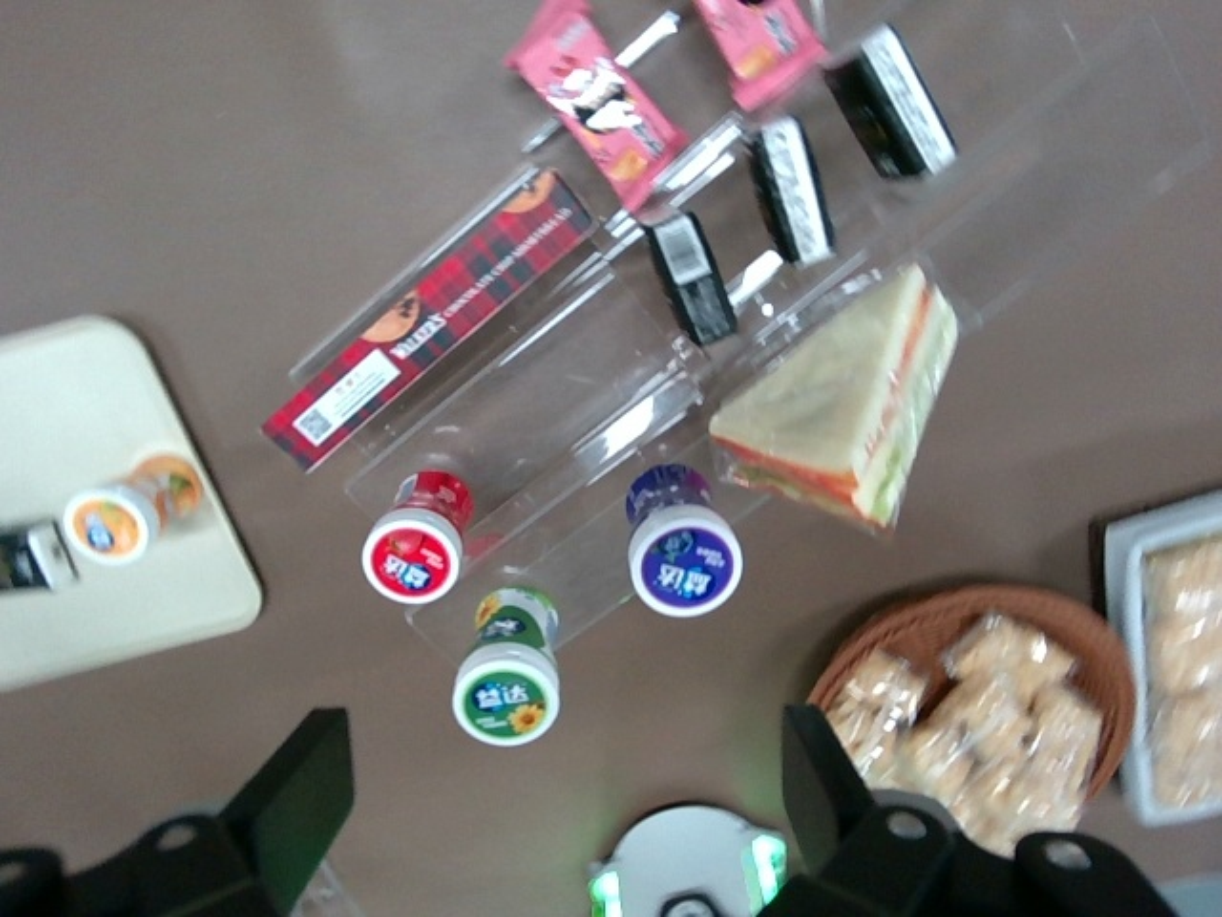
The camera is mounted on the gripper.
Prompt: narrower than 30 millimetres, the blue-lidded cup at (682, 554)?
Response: No.

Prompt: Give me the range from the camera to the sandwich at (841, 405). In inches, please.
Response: Close to 13.5 inches.

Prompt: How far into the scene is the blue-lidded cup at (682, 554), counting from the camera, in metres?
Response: Roughly 0.357 metres.

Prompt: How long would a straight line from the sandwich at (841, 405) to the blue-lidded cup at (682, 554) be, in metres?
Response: About 0.103 metres.

